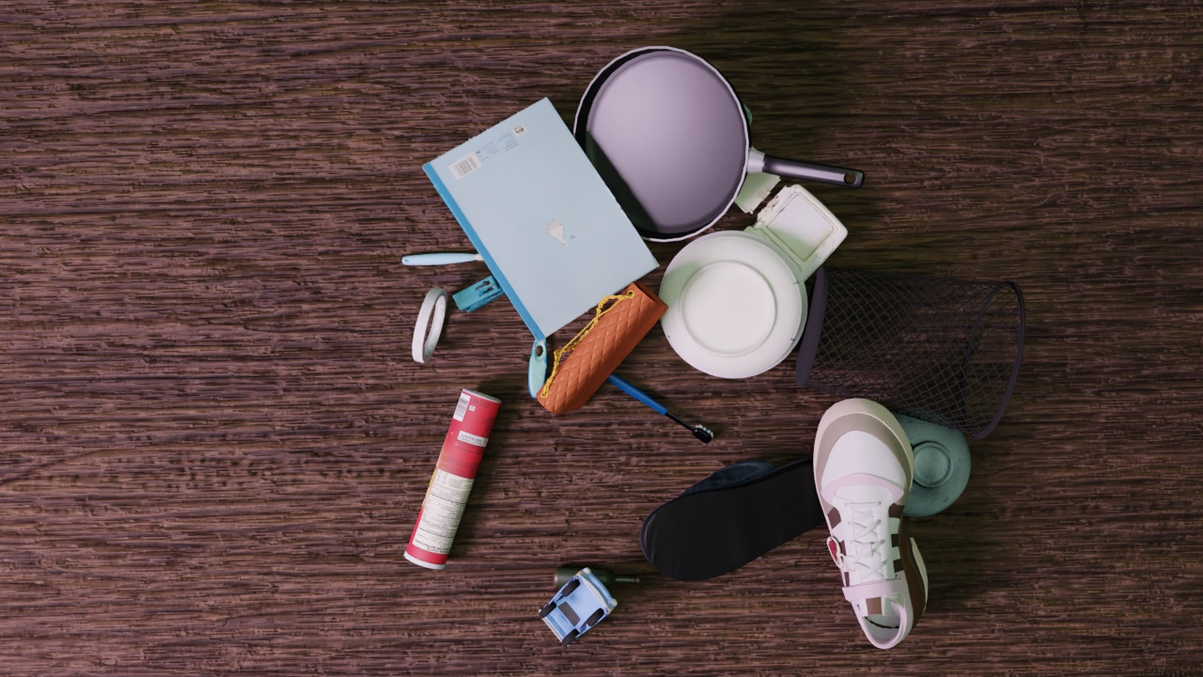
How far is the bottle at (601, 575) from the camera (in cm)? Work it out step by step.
Edges: (553, 577), (637, 575)
Real size across the line of sight ≈ 10.4 cm
Apparent size = √((637 − 553)² + (577 − 575)²) = 84 px
Focal length ≈ 860 px
Distance from the camera = focal length × real size ÷ apparent size = 860 × 10.4 ÷ 84 = 106.5 cm
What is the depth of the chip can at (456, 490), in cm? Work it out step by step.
Edges: (482, 393), (422, 566)
Real size across the line of sight ≈ 22.4 cm
Apparent size = √((482 − 422)² + (566 − 393)²) = 183 px
Distance from the camera = focal length × real size ÷ apparent size = 860 × 22.4 ÷ 183 = 105.3 cm
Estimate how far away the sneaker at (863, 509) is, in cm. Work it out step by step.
Edges: (855, 398), (885, 649)
Real size across the line of sight ≈ 28.4 cm
Apparent size = √((885 − 855)² + (649 − 398)²) = 253 px
Distance from the camera = focal length × real size ÷ apparent size = 860 × 28.4 ÷ 253 = 96.5 cm
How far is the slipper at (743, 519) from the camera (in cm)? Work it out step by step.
Edges: (645, 557), (813, 467)
Real size across the line of sight ≈ 22.9 cm
Apparent size = √((813 − 645)² + (557 − 467)²) = 191 px
Distance from the camera = focal length × real size ÷ apparent size = 860 × 22.9 ÷ 191 = 103.1 cm
